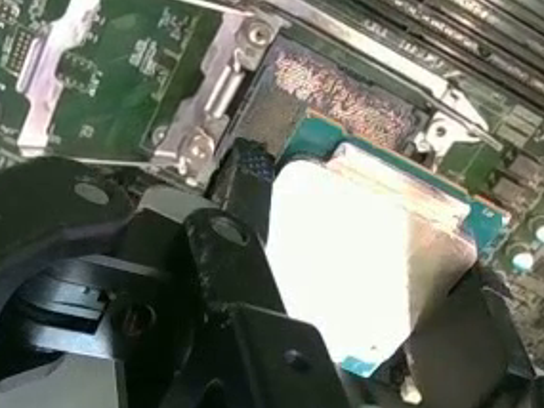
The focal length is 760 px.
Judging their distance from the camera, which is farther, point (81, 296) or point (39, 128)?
point (39, 128)

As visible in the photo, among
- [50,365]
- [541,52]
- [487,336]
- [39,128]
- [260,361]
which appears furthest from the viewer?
[39,128]

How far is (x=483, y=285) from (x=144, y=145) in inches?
6.52

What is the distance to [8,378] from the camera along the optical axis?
0.10 meters

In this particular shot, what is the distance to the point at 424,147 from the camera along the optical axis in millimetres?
269

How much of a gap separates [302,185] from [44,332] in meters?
0.05

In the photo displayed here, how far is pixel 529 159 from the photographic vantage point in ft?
0.87

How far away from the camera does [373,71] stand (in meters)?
0.26

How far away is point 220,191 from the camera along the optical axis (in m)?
0.14

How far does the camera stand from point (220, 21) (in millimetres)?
255

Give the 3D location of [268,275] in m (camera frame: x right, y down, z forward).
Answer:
(0.000, 0.010, 0.105)

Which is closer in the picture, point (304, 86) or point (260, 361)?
point (260, 361)

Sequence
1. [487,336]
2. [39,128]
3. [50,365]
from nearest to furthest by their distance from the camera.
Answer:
[50,365] < [487,336] < [39,128]

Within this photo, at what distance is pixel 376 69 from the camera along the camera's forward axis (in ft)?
0.84

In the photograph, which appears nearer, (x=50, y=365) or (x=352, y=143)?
(x=50, y=365)

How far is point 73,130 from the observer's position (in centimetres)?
27.7

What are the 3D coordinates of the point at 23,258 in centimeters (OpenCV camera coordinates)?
(-2.8, 0.6, 8.8)

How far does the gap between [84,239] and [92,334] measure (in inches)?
0.58

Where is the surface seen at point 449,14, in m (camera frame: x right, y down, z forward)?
(0.057, -0.060, 0.247)

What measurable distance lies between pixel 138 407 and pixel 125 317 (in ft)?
0.04

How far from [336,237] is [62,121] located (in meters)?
0.16

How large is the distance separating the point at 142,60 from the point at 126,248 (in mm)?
167

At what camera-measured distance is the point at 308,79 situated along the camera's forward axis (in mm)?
258
